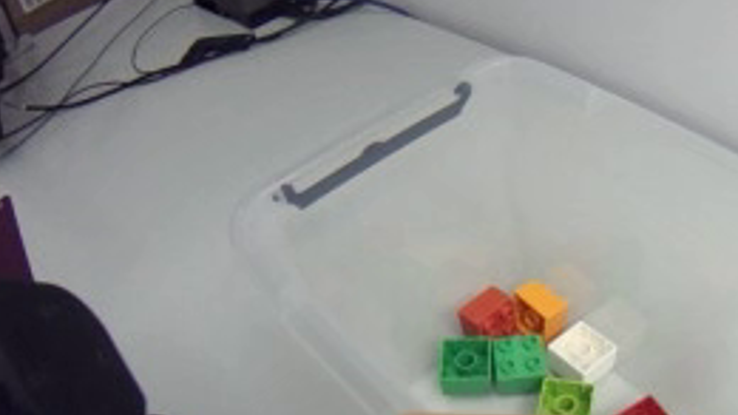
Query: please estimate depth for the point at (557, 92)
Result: 32.7 centimetres
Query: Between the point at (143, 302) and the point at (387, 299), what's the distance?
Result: 27.0 centimetres
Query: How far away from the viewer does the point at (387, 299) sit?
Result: 37.5 centimetres
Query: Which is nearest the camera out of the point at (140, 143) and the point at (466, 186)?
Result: the point at (466, 186)
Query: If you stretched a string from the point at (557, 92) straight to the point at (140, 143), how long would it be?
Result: 57.9 centimetres
